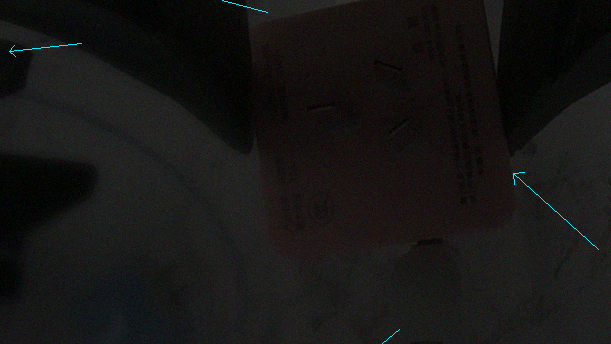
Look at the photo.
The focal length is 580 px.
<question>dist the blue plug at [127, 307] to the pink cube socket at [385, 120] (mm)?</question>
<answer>197 mm.</answer>
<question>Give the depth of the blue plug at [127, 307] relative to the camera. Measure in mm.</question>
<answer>277 mm.</answer>
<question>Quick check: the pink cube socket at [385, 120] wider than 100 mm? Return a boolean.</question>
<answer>False</answer>
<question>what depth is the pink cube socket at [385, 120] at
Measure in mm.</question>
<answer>136 mm.</answer>
